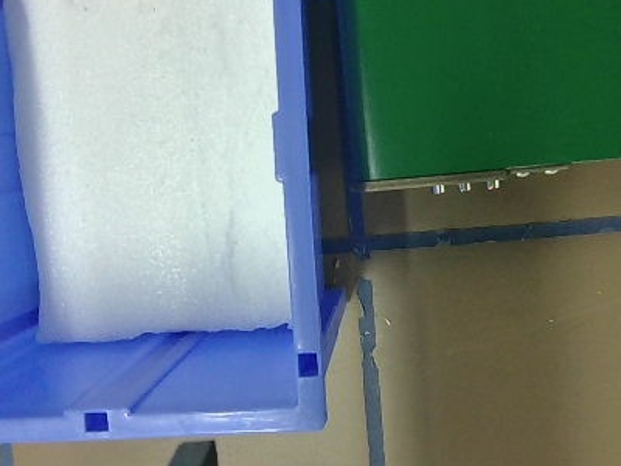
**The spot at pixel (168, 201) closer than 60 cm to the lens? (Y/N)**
Y

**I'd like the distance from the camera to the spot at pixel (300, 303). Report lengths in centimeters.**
33.4 cm

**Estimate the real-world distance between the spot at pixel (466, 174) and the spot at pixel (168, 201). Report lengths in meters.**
0.180 m

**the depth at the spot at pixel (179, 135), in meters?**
0.439 m

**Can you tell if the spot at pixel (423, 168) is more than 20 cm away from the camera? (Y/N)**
Y

